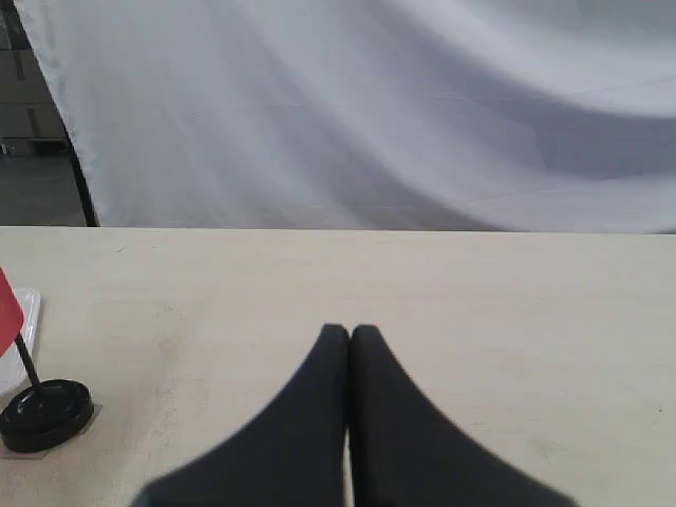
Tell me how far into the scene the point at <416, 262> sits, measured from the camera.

Approx. 62.5 centimeters.

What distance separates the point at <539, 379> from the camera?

Approx. 43.2 centimeters.

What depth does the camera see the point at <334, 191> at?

Approx. 119.7 centimeters.

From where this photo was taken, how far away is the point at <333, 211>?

Approx. 121.7 centimeters.

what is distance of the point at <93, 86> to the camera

Approx. 112.2 centimeters.

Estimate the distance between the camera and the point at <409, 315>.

Approx. 52.3 centimeters.

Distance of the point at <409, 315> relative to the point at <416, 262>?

Approx. 11.4 centimeters.

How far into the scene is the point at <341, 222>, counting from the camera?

Approx. 122.8 centimeters.

